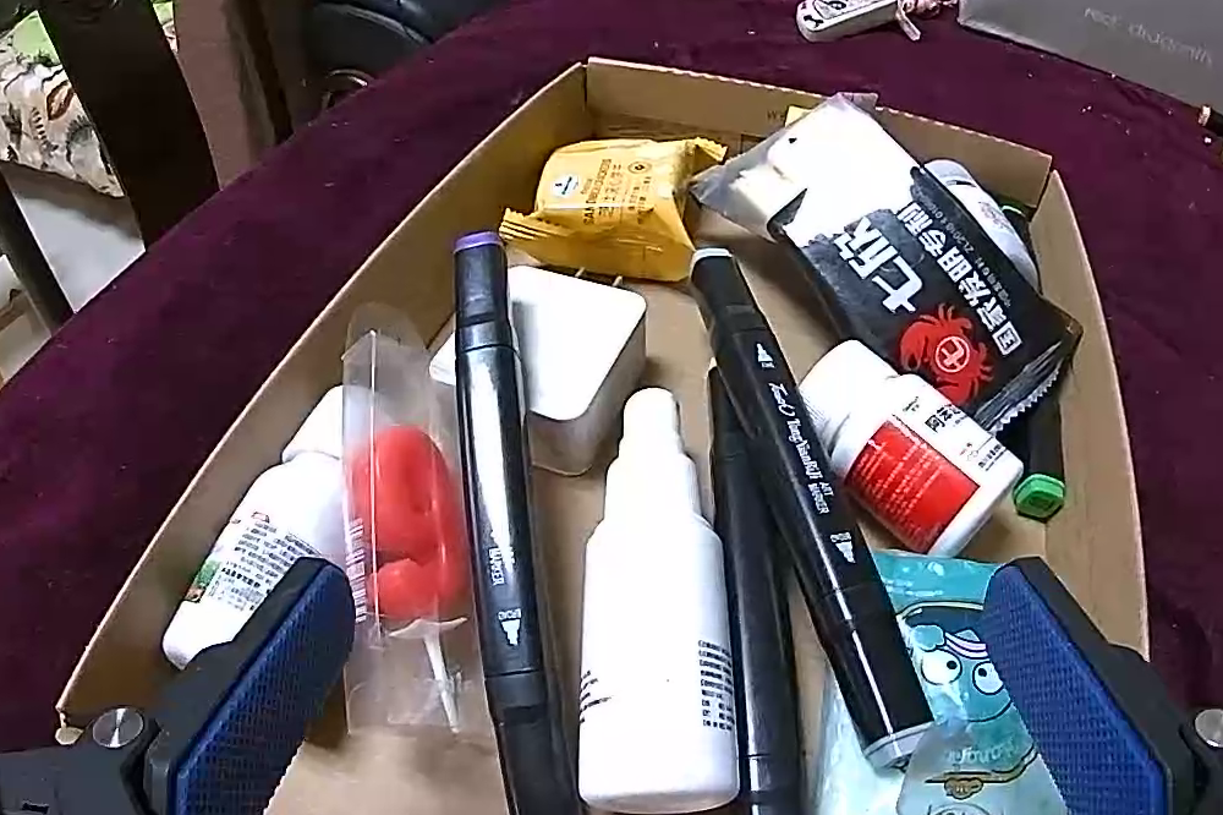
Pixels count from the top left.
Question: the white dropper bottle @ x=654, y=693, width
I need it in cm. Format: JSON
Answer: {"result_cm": 2.8}

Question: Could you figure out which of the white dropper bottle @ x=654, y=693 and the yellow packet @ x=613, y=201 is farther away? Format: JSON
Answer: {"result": "yellow packet"}

